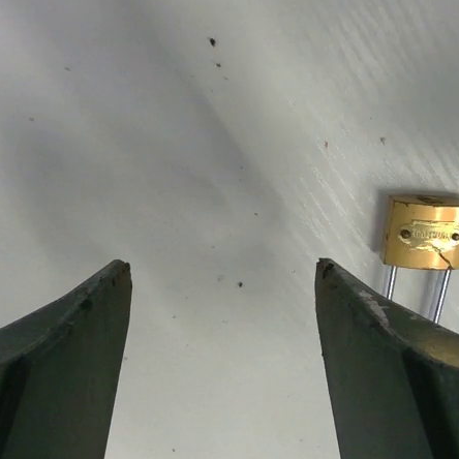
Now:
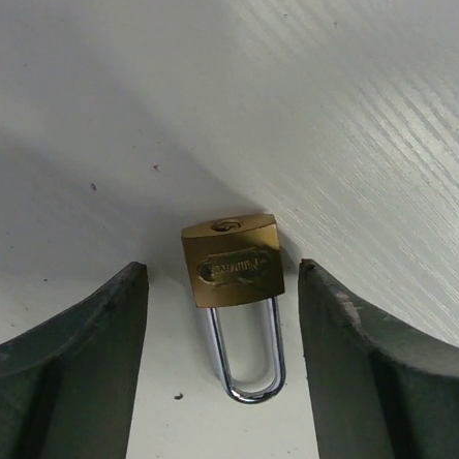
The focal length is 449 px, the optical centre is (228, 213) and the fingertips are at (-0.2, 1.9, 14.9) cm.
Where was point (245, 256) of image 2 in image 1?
[442, 227]
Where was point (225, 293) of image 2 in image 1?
[415, 255]
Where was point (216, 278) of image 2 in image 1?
[414, 241]
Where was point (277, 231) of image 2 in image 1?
out of view
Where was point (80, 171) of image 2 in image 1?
[318, 129]
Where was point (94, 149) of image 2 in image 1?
[337, 113]
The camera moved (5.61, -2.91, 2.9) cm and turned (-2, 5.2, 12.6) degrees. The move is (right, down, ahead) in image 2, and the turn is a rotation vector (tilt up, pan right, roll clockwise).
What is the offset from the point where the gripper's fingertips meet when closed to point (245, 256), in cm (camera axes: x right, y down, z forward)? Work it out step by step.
Same point in image 1: (442, 227)
Lens distortion: small
Without the rotation = (442, 227) rotated by (2, -5.2, -12.6) degrees = (391, 170)
Parallax in x = 391 - 245 = 146 px
Pixels from centre = 391 - 228 = 163 px
Depth = (focal length * move right - pixels from centre * move ahead) / parallax = (449 * 5.61 - 163 * 2.9) / 146 = (2518.89 - 472.7) / 146 = 2046.19 / 146 = 14.0 cm
Right of the camera = (x - centre x) * depth / focal length = (245 - 228) * 14.0 / 449 = 0.5 cm
Down from the camera = (y - centre y) * depth / focal length = (256 - 213) * 14.0 / 449 = 1.3 cm
From the fingertips = (right, down, depth) - fingertips = (0.5, 1.3, 14.0) - (-0.2, 1.9, 14.9) = (0.7, -0.6, -0.9) cm
If I closed now, would that point be between the fingertips? maybe
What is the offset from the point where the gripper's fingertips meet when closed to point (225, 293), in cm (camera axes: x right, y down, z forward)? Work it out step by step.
Same point in image 1: (415, 255)
Lens distortion: small
Without the rotation = (415, 255) rotated by (2, -5.2, -12.6) degrees = (372, 202)
Parallax in x = 372 - 225 = 147 px
Pixels from centre = 372 - 228 = 144 px
Depth = (focal length * move right - pixels from centre * move ahead) / parallax = (449 * 5.61 - 144 * 2.9) / 147 = (2518.89 - 417.6) / 147 = 2101.29 / 147 = 14.3 cm
Right of the camera = (x - centre x) * depth / focal length = (225 - 228) * 14.3 / 449 = -0.1 cm
Down from the camera = (y - centre y) * depth / focal length = (293 - 213) * 14.3 / 449 = 2.5 cm
From the fingertips = (right, down, depth) - fingertips = (-0.1, 2.5, 14.3) - (-0.2, 1.9, 14.9) = (0.1, 0.6, -0.6) cm
If I closed now, would that point be between the fingertips? yes
